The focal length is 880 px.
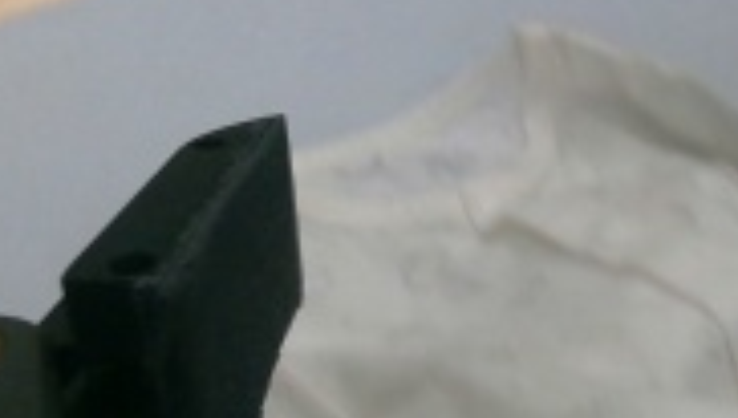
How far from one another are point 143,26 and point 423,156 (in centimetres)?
12.5

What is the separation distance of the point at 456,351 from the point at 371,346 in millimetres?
26

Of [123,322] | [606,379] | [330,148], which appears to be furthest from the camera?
[330,148]

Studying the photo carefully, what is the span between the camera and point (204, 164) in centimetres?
10.1

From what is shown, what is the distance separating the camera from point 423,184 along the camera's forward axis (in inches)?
12.12

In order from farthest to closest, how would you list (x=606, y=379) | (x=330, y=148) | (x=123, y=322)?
1. (x=330, y=148)
2. (x=606, y=379)
3. (x=123, y=322)

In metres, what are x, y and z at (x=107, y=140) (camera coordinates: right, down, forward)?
(-0.088, -0.023, 0.324)

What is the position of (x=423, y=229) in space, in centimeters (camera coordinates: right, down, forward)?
(1.9, 0.7, 29.6)

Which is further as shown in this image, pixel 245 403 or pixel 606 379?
pixel 606 379

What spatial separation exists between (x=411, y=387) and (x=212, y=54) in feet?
0.53

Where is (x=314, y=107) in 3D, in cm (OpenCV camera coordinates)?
(-1.8, -3.7, 33.2)

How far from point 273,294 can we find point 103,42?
0.28 m

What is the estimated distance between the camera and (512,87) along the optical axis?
33.8cm

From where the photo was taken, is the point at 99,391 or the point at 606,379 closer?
the point at 99,391

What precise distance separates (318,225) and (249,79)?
7.5cm

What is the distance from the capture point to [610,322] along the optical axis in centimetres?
26.8

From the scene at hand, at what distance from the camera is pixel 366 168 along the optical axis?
0.31 m

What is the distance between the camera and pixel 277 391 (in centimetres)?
26.0

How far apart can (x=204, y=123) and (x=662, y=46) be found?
18.3 cm

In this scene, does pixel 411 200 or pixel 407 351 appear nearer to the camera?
pixel 407 351

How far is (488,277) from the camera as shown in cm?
28.2

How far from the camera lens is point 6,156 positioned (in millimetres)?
320

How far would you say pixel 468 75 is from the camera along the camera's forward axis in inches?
13.47
